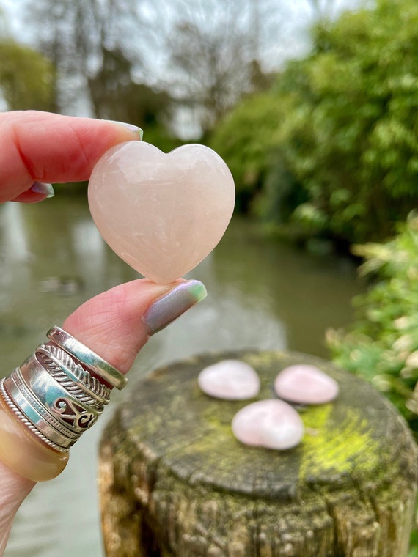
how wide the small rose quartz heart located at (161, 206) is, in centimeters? 4.1
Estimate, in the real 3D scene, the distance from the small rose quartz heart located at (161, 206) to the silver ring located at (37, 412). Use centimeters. 6.4
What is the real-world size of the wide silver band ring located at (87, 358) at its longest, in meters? 0.023
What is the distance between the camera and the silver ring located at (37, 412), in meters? 0.143
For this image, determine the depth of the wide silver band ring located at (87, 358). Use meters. 0.147
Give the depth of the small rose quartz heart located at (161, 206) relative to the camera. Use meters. 0.167
